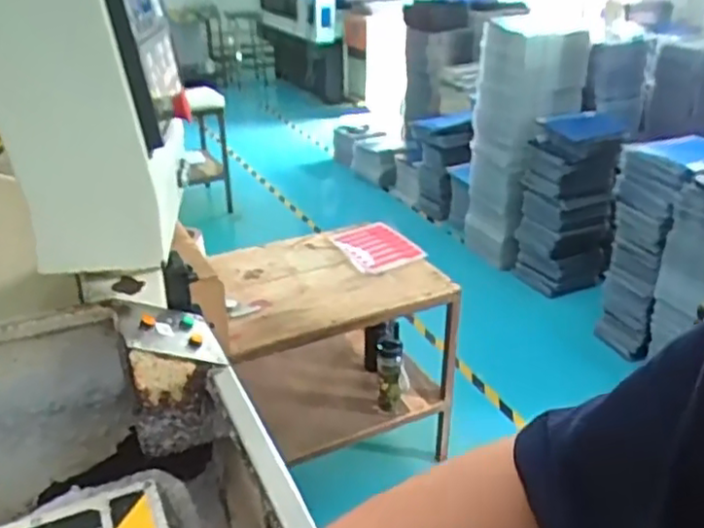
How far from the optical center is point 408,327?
8.989ft

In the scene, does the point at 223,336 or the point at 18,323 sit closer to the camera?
the point at 18,323

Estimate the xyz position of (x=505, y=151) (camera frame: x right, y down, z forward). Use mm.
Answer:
(638, -470, 2804)

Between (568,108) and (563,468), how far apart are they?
7.822 feet

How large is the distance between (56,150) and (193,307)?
29.2 cm

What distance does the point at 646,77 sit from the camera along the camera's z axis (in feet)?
8.118

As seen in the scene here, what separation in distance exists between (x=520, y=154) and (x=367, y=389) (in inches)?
50.01

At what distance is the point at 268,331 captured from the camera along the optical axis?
1.697 m

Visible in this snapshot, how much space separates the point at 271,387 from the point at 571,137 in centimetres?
149.8

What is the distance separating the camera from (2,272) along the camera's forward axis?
150.7 cm

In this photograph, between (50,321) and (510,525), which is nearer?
(510,525)

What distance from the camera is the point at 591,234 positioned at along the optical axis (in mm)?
2786

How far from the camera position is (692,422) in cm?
30.3

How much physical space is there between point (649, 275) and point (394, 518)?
7.023ft

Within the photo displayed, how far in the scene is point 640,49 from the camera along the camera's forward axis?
2425mm

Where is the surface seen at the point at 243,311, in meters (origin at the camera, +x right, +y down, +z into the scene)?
(-0.283, 0.124, 1.762)

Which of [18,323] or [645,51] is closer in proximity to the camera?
[18,323]

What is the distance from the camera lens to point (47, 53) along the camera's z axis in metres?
0.774

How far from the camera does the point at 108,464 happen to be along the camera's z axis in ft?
3.358

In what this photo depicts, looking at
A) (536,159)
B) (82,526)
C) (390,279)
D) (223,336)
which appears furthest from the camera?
(536,159)

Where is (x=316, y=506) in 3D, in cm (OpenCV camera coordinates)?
(-10.2, 69.4, 193.4)

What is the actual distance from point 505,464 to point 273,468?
353 millimetres

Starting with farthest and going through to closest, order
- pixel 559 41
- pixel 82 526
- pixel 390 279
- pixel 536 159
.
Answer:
pixel 536 159 → pixel 559 41 → pixel 390 279 → pixel 82 526
